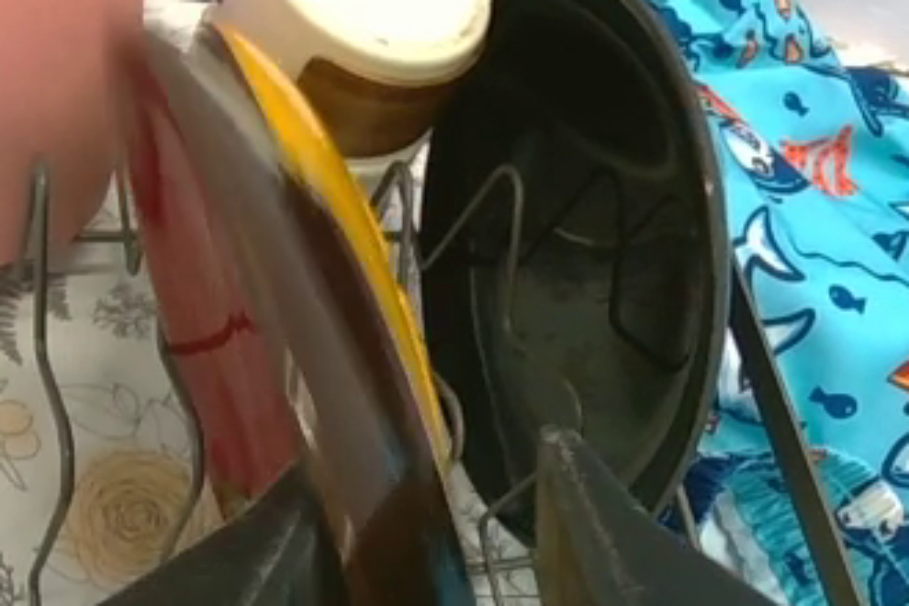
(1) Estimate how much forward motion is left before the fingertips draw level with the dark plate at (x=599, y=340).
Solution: 0.08 metres from the fingertips.
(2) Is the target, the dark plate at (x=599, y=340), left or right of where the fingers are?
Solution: For the dark plate at (x=599, y=340), it's right.
